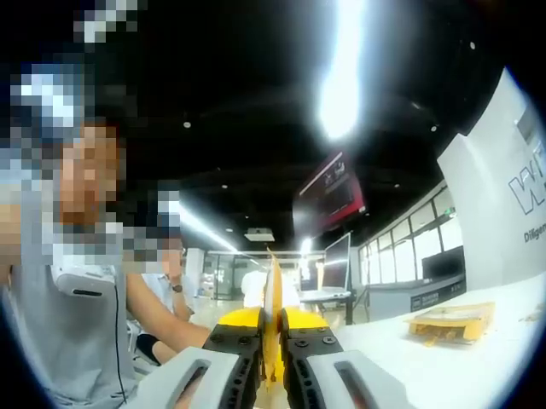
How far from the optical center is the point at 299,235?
4.145ft

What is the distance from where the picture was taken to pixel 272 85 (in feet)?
5.234

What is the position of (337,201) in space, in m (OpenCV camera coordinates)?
(0.297, -0.100, 0.842)

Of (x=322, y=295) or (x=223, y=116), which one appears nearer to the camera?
(x=322, y=295)

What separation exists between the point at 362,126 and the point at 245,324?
271.4 cm

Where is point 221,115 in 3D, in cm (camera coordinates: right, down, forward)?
(-69.4, -134.9, 191.8)

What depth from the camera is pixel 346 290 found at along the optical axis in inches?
26.94

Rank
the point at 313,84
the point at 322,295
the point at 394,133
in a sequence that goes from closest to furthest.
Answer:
the point at 322,295 < the point at 313,84 < the point at 394,133

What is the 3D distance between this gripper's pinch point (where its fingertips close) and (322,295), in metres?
0.697

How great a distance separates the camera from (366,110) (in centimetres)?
181.6

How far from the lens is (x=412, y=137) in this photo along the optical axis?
80.95 inches

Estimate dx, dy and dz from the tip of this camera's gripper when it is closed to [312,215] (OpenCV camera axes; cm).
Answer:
(21.0, -9.7, 96.2)

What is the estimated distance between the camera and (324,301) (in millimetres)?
675

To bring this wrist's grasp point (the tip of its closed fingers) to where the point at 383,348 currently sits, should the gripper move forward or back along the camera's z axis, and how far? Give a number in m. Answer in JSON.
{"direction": "forward", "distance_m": 0.185}

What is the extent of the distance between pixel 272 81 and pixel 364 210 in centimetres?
179.3

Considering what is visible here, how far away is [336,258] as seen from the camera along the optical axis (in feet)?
2.944

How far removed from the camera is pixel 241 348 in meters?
0.061

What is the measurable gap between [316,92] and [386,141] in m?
1.422

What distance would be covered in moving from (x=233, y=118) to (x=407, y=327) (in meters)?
2.506

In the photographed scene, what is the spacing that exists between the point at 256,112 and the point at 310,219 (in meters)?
1.641

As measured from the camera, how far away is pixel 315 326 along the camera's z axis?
82 millimetres

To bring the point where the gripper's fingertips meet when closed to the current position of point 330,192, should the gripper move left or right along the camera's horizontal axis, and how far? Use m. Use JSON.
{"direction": "right", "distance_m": 0.269}

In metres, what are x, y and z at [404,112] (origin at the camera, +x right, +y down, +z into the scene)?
(1.796, -1.544, 1.686)

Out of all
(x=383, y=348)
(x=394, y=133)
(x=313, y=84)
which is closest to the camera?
(x=383, y=348)

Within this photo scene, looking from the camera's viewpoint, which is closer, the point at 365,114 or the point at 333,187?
the point at 333,187

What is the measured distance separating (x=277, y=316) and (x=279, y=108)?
229.5 centimetres

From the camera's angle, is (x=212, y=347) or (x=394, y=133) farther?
(x=394, y=133)
